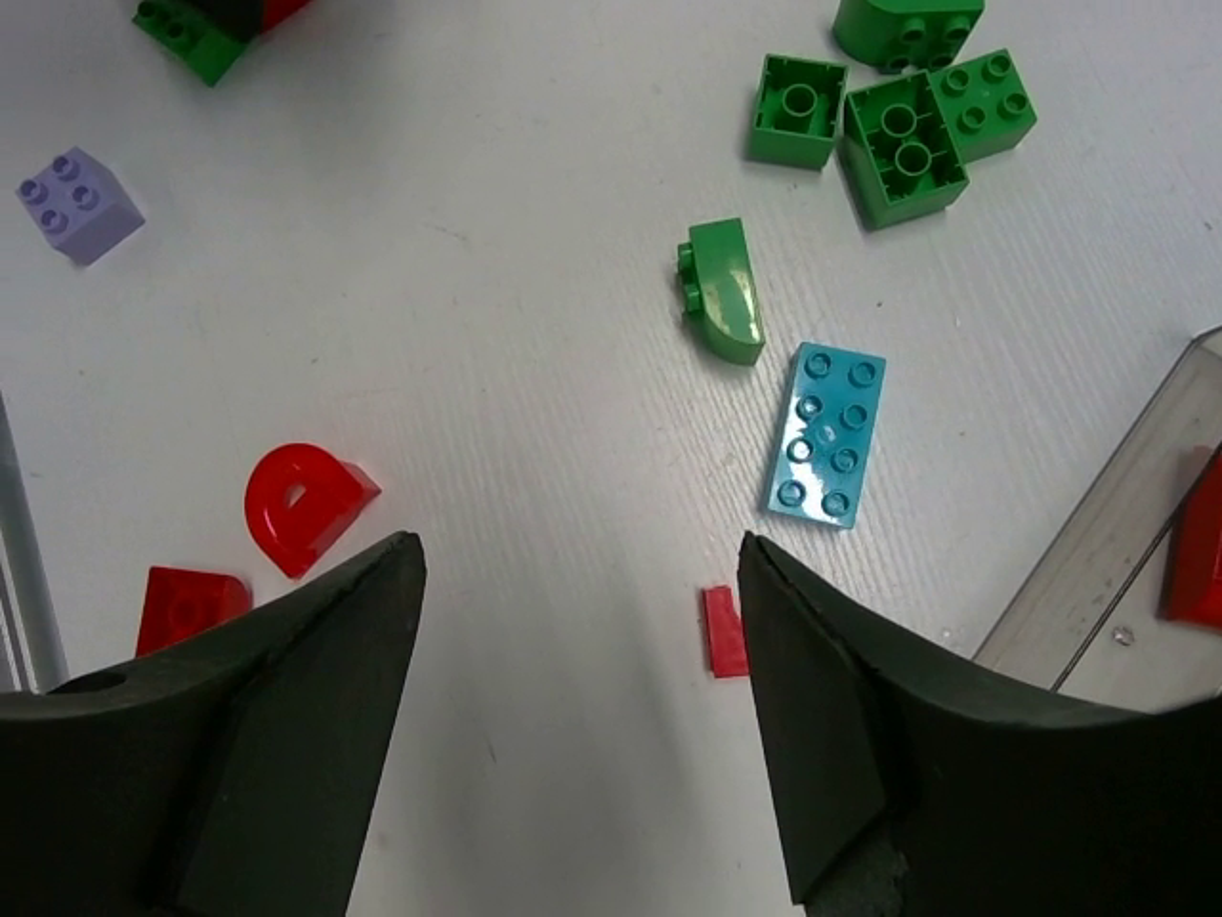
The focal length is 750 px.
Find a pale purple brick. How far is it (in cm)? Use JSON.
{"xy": [73, 199], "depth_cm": 29.7}
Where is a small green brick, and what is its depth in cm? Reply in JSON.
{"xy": [799, 96], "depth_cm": 28.4}
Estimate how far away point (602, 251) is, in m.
0.302
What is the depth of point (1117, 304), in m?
0.285
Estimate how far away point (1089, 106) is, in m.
0.294
